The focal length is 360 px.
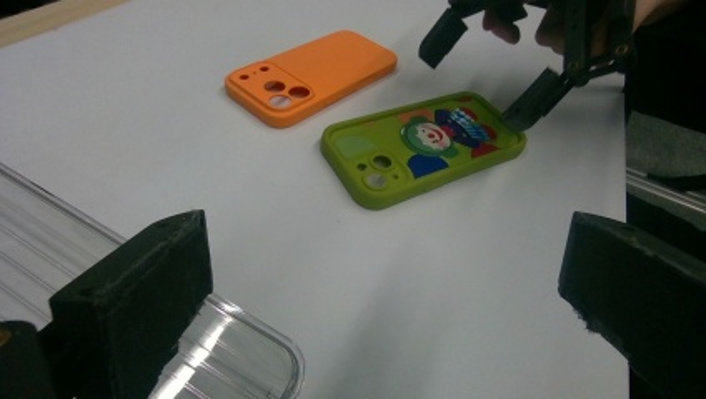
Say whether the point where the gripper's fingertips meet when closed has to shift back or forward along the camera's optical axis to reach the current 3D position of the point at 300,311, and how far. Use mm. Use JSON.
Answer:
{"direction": "forward", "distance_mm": 72}

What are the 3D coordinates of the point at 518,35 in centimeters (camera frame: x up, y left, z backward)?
(12.9, -12.9, -28.1)

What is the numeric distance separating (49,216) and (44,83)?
0.467ft

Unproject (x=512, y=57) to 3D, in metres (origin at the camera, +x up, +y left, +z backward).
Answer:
(0.155, -0.172, -0.390)

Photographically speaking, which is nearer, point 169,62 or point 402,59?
point 169,62

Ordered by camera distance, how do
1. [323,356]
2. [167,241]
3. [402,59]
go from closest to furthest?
[167,241]
[323,356]
[402,59]

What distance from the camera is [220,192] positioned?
22.9cm

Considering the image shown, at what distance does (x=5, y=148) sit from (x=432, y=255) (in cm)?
27.9

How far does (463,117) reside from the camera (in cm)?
29.0

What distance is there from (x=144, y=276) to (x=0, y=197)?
22.3 centimetres

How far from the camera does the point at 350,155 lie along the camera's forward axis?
0.812 feet

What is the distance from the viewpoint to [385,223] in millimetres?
228

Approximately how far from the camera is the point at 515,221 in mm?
242

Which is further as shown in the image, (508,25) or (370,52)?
(370,52)

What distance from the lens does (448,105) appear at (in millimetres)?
297

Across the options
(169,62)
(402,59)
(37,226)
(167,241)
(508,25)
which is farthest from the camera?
(402,59)

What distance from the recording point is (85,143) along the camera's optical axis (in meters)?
0.242

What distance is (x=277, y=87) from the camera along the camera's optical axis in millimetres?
295

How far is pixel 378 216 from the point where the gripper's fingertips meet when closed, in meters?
0.117

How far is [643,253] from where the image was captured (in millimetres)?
68

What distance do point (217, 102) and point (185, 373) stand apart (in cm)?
20.3

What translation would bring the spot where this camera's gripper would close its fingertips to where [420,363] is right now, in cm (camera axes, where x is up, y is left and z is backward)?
(-7.3, -2.3, -6.2)

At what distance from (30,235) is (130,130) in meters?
0.093

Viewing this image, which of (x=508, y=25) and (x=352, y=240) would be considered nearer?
(x=352, y=240)

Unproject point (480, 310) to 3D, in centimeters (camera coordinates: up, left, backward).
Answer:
(-6.1, -7.0, -19.8)

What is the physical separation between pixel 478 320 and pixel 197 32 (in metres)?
0.358

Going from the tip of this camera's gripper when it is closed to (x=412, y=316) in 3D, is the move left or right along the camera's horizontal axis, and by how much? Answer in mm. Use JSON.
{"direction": "right", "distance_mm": 22}
